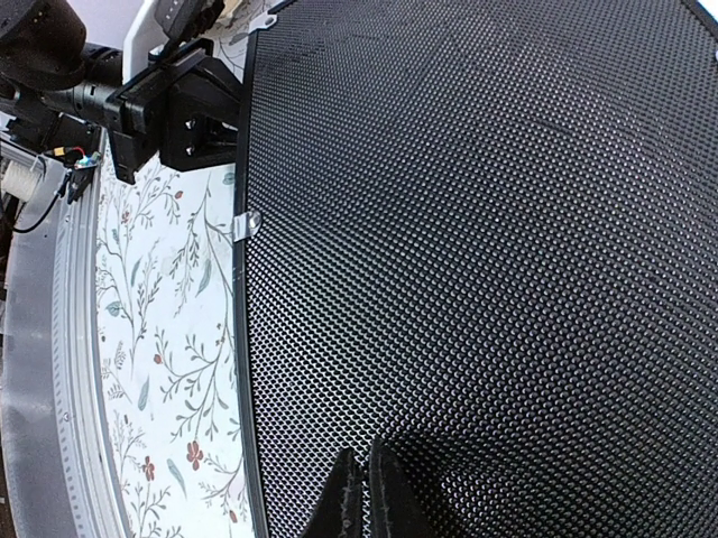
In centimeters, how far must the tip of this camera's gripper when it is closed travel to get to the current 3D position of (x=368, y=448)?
0.4

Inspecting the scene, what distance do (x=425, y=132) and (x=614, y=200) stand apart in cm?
6.0

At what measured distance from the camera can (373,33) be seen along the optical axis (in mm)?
140

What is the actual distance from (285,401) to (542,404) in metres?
0.07

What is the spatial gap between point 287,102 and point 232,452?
0.617 feet

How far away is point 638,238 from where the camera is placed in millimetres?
77

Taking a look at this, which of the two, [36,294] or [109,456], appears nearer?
[109,456]

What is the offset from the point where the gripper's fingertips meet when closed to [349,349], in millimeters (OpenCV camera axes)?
(-5, -29, 14)

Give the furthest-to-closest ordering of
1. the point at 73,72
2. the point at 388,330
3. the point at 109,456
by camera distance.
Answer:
1. the point at 109,456
2. the point at 73,72
3. the point at 388,330

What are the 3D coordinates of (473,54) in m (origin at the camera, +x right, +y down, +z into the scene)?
(0.039, -0.073, 0.115)

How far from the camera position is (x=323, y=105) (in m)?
0.14

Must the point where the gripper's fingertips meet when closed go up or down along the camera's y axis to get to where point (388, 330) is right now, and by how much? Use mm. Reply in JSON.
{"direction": "up", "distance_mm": 35}

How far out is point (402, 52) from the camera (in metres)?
0.13

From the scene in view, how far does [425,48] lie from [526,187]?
0.07 m

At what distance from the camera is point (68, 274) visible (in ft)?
1.24

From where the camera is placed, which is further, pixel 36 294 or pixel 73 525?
pixel 36 294

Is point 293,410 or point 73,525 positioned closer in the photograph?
point 293,410

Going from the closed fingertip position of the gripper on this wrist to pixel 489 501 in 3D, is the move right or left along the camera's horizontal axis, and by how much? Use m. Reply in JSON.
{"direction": "right", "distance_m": 0.030}

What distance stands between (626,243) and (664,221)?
0.01 m

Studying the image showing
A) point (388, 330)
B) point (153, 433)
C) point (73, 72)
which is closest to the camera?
point (388, 330)

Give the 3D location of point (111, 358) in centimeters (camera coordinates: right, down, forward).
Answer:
(-22.1, 8.1, 28.3)

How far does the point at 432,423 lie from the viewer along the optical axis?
0.09 metres

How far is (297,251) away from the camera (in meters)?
0.13

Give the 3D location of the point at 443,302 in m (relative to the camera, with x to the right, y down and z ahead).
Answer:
(0.022, 0.009, 0.098)

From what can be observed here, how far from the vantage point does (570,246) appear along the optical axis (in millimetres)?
86

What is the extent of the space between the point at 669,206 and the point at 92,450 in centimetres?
43.1

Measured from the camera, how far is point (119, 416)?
259 millimetres
